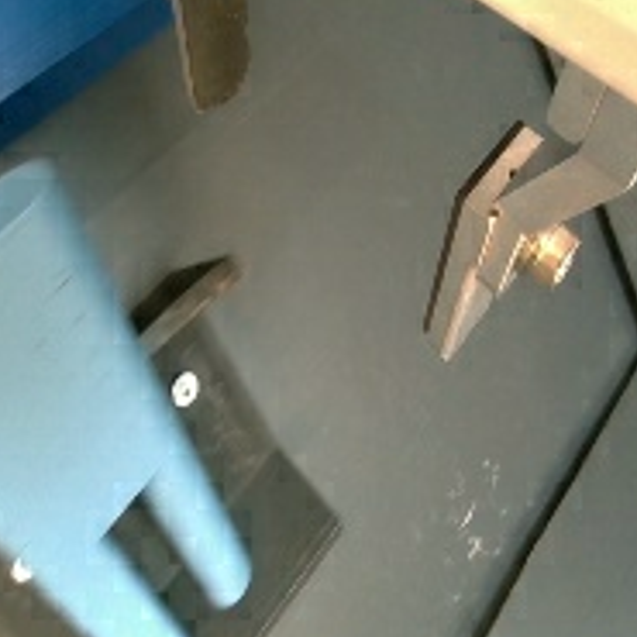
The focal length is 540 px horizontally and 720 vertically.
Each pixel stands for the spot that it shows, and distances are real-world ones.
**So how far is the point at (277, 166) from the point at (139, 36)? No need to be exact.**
8cm.

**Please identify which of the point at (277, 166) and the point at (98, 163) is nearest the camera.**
The point at (98, 163).

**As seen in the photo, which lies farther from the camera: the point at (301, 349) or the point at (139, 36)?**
The point at (301, 349).

